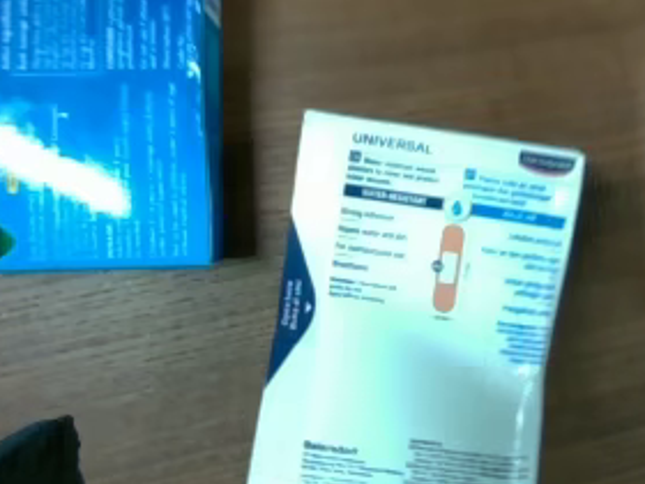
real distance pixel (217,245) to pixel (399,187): 6 cm
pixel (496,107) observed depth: 24 cm
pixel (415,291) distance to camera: 20 cm
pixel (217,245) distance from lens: 23 cm
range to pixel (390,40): 24 cm
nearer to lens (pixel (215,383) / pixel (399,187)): pixel (399,187)
